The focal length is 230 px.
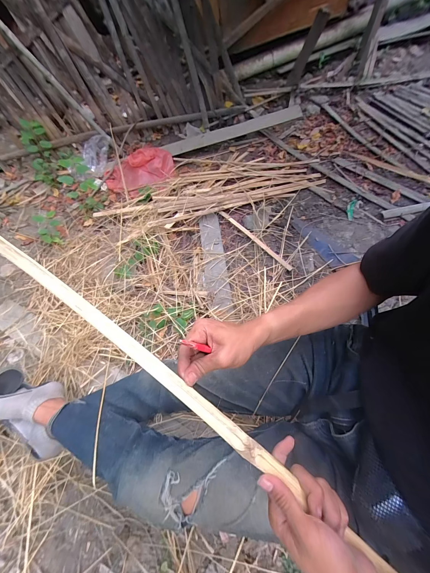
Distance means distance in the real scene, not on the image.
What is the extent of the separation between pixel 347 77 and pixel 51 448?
91.89 inches

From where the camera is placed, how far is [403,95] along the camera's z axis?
1.32m

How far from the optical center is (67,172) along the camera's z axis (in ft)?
4.20

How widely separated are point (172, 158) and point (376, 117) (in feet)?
3.79

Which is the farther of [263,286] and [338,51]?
[338,51]

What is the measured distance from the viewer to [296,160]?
1.20 metres

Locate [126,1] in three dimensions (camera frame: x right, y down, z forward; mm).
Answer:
(-341, -1102, 872)

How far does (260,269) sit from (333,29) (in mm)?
1625

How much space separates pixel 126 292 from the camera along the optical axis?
35.42 inches

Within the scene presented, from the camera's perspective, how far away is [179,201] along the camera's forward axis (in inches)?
41.92

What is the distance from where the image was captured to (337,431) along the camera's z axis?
0.37 m

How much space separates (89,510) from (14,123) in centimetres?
172.4

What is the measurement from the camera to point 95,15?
1000 mm

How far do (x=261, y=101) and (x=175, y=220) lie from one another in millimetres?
1012

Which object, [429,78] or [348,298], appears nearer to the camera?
[348,298]

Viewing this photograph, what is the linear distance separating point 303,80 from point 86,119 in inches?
51.72

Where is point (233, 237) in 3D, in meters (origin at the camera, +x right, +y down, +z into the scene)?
(0.082, -0.220, 1.022)

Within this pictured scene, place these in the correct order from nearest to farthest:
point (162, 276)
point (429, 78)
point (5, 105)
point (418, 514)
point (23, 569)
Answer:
point (418, 514) < point (23, 569) < point (162, 276) < point (5, 105) < point (429, 78)

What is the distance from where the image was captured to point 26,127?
1154mm

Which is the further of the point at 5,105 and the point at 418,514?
the point at 5,105

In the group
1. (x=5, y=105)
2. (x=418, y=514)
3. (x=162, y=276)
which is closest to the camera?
(x=418, y=514)

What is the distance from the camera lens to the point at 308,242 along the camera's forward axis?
0.93m

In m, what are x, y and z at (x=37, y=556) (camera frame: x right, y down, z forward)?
(-0.435, 0.663, 0.553)
